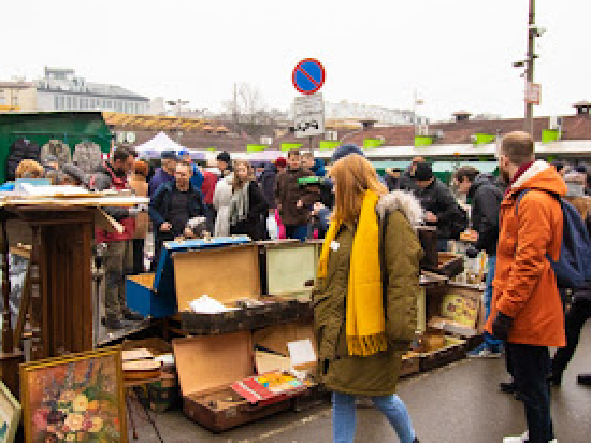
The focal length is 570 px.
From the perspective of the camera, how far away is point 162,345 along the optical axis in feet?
16.5

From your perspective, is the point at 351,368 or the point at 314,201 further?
the point at 314,201

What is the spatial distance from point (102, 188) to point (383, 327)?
509cm

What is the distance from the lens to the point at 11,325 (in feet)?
13.1

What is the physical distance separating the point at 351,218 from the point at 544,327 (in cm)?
137

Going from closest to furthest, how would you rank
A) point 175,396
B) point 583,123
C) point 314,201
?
point 175,396, point 314,201, point 583,123

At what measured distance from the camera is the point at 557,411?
4.74 meters

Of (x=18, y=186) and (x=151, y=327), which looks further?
(x=151, y=327)

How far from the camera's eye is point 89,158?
13.2 m

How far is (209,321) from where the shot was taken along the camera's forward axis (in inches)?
175

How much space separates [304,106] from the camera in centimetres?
661

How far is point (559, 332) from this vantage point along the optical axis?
3.43m

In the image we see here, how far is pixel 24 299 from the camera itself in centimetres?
352

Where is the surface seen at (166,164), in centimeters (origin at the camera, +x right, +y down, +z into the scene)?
(-168, -74, 731)

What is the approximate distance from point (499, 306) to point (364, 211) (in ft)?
3.49

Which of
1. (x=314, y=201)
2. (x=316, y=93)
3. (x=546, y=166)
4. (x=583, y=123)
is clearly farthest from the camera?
(x=583, y=123)

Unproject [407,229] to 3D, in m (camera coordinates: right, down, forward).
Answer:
(0.61, 0.04, 3.11)

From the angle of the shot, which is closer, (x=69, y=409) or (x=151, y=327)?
(x=69, y=409)

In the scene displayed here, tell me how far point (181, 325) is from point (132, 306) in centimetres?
69

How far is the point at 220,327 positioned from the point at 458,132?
34814 millimetres

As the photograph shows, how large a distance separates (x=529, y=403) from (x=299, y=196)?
15.3ft

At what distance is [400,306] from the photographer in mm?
3073

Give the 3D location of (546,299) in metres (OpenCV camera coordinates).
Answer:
(1.51, 0.47, 3.47)
